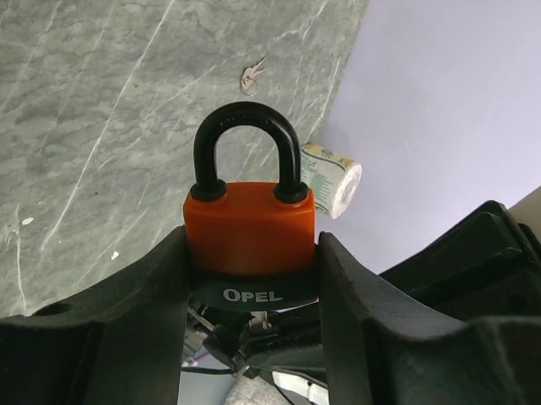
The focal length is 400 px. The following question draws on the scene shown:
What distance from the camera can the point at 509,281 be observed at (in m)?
0.150

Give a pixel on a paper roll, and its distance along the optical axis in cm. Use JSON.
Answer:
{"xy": [335, 177], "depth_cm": 60.4}

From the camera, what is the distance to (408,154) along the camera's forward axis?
683 millimetres

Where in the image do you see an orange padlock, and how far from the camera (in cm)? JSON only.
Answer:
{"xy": [252, 228], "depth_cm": 12.1}

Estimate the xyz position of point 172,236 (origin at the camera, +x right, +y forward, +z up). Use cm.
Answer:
(-3.2, 13.1, -1.1)

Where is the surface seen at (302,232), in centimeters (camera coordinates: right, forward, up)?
(1.0, 12.4, -0.9)

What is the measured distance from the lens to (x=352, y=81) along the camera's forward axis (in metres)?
0.699

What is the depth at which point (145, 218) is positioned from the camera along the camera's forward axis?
0.399 meters

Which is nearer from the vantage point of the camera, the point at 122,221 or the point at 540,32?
the point at 122,221

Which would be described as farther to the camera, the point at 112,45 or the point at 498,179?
the point at 498,179

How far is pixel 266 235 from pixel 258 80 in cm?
37.0

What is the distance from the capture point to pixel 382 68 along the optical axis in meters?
0.671

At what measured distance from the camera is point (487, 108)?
0.609 meters

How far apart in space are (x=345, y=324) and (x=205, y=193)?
5.9 centimetres

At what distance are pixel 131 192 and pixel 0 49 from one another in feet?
0.541

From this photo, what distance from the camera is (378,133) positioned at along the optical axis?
0.699 m

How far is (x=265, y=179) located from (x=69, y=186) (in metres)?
0.323

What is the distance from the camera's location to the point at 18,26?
0.741 ft

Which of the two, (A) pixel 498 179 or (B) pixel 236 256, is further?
(A) pixel 498 179
